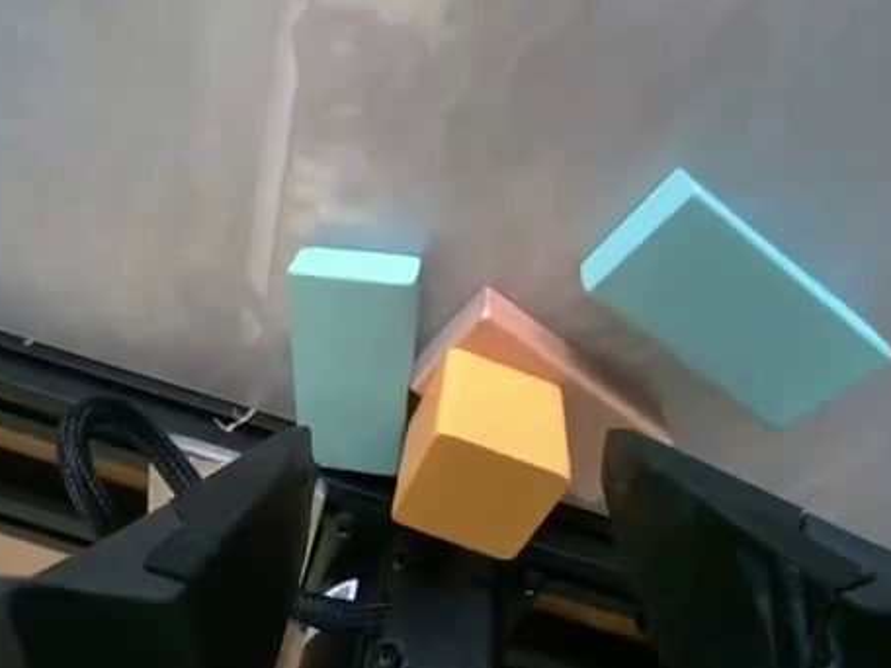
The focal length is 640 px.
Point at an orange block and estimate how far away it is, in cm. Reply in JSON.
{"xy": [483, 471], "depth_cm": 12.7}
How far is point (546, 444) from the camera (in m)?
0.129
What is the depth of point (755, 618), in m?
0.066
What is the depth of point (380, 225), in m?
0.150
